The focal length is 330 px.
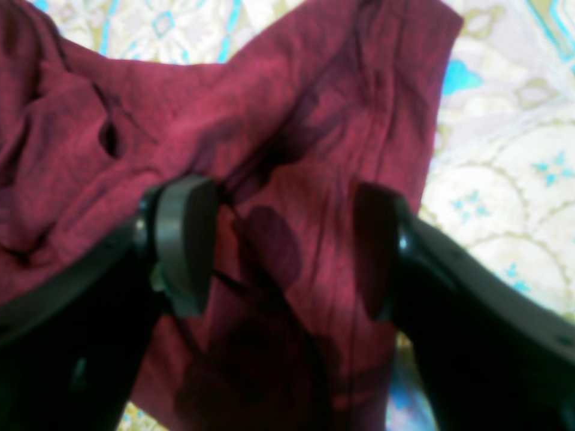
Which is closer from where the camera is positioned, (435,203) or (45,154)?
(435,203)

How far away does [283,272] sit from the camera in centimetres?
11.8

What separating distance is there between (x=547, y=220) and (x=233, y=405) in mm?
130

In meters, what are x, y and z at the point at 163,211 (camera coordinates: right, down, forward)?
(-0.031, -0.001, 0.080)

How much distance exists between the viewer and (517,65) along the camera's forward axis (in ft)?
0.386

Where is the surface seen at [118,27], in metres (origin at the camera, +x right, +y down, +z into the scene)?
(-0.091, -0.101, 0.172)

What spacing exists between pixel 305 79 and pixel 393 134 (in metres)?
0.037

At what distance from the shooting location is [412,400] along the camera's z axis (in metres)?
0.116

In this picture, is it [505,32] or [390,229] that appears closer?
[390,229]

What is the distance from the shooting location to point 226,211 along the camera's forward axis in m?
0.127

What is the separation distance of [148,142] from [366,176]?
9.5cm

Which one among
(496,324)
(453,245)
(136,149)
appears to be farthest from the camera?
(136,149)

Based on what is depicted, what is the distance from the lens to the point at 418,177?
118 mm

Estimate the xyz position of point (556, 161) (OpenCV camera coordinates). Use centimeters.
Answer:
(9.1, -1.8, 11.3)

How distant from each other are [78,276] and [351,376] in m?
0.089

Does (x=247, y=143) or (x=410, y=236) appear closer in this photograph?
(x=410, y=236)

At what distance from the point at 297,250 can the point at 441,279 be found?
5.7 cm

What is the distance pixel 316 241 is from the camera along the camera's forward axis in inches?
4.63

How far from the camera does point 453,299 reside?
0.218 ft

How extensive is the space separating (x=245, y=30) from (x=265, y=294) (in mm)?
118

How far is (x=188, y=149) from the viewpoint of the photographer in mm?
122

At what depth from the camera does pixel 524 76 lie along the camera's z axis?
4.60 inches

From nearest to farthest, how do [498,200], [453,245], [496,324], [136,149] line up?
1. [496,324]
2. [453,245]
3. [498,200]
4. [136,149]
